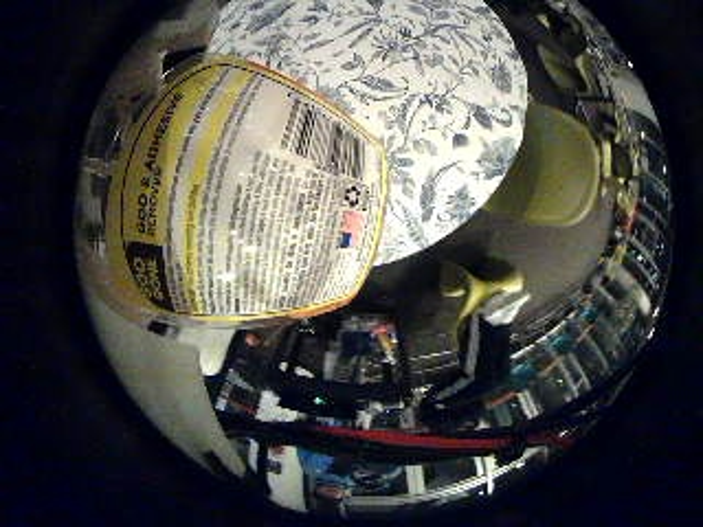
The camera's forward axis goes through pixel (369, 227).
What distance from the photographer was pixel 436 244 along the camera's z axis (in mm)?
1347

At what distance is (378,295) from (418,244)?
134.5 centimetres

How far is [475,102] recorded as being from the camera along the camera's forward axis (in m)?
0.239

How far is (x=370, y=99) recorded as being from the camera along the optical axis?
23.9 centimetres

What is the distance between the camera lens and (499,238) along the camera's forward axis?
136.5cm

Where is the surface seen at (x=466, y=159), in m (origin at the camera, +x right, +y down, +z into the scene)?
(0.177, -0.117, 0.279)

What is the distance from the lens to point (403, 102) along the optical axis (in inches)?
9.51

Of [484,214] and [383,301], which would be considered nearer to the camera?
[484,214]

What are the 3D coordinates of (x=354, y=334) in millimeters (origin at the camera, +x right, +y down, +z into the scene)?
(-148, 879, 1101)

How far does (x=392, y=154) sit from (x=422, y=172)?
0.211ft

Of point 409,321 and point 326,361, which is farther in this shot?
point 409,321

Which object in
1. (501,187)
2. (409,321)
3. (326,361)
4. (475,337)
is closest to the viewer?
(501,187)

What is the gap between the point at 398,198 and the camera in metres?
0.301

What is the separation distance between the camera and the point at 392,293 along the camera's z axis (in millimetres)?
1501

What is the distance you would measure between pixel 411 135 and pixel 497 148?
0.188 meters

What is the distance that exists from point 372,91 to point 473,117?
19.4 cm

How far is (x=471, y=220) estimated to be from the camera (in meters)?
1.286

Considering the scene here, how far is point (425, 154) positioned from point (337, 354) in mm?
1673

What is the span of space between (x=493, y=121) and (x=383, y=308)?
57.32 inches

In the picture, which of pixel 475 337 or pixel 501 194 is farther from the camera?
pixel 475 337

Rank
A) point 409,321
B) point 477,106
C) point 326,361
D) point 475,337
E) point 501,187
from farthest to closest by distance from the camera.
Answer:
point 409,321
point 326,361
point 475,337
point 501,187
point 477,106

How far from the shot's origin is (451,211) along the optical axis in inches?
12.43

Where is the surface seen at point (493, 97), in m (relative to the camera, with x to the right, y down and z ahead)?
(0.241, -0.248, 0.233)
